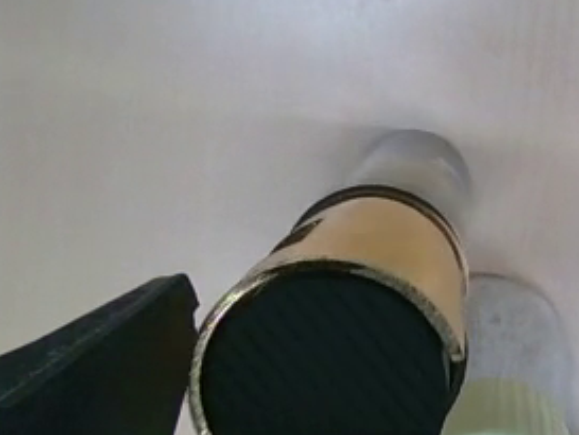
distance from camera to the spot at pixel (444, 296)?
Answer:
Depth: 132 millimeters.
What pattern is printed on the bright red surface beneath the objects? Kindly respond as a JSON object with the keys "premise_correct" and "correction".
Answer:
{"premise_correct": false, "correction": "The surface is not bright red; it is a pale greyish white, and no printed pattern is evident on it."}
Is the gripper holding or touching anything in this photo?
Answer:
The gripper finger is right beside a cylindrical object, but whether it is holding or touching that object is not clear.
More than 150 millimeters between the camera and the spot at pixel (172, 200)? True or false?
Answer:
true
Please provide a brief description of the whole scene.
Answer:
A cylindrical object with a black end and a tan band stands near the centre of a pale, plain surface. Greyish, translucent rounded shapes are visible behind it and to its right, the latter with a yellowish-green lower part. A dark, angular gripper finger enters from the lower left.
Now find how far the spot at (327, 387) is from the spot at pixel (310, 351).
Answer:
Around 6 millimeters, point to point.
